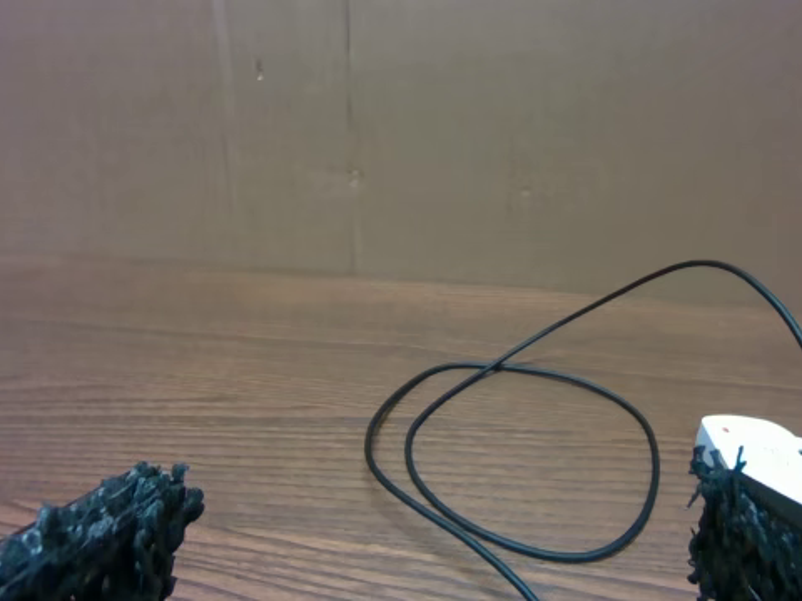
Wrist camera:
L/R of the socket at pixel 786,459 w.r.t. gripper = right
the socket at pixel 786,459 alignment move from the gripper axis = right: 0.183 metres, down: 0.130 metres
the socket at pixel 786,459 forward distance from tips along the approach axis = 0.158 metres
